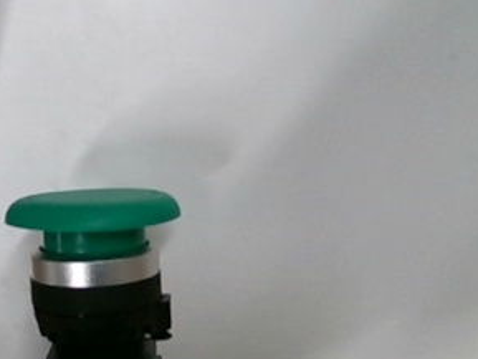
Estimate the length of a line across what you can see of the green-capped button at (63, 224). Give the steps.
Real span ≈ 3.0 cm
Endpoints: (9, 224), (157, 224)
Span in the image = 157 − 9 = 148 px
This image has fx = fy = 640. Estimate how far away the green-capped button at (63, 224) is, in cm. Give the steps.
Distance from the camera = focal length × real span / span in the image = 640 × 3.0 / 148 = 13.0 cm
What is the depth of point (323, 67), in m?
0.172
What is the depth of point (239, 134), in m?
0.176
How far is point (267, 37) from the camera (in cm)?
17.1
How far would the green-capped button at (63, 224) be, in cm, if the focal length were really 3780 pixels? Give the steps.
Distance from the camera = focal length × real span / span in the image = 3780 × 3.0 / 148 = 76.6 cm
